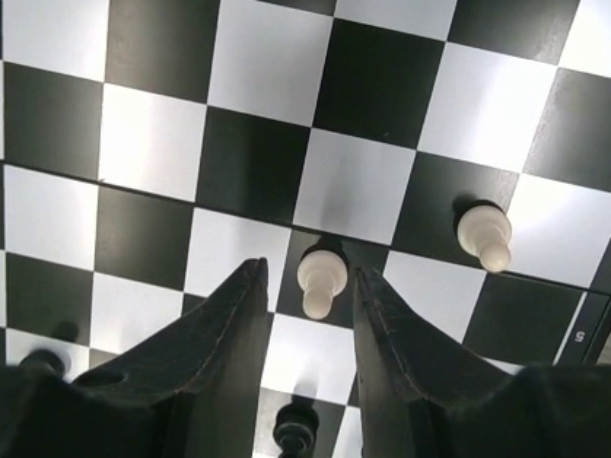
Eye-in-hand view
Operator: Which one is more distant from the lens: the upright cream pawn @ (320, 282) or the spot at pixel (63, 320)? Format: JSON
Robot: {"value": "spot at pixel (63, 320)"}
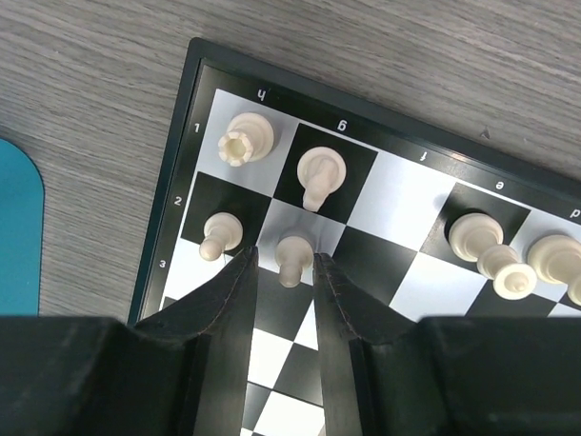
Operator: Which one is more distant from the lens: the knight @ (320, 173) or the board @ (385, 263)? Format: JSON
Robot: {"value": "board"}
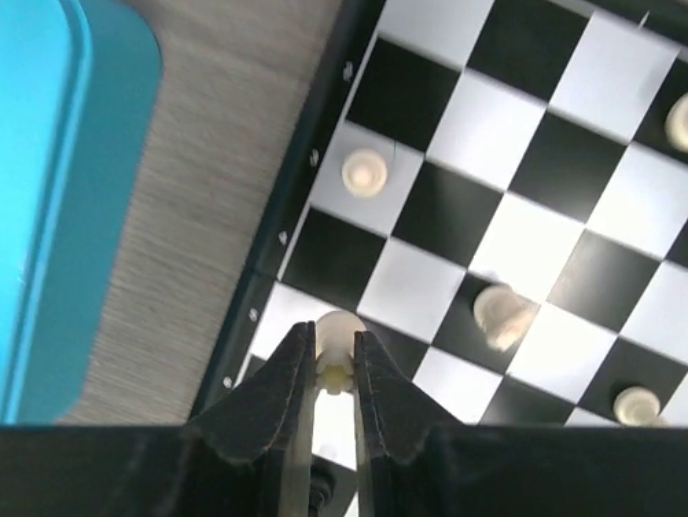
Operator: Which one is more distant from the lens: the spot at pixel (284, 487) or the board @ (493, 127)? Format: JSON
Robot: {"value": "board @ (493, 127)"}
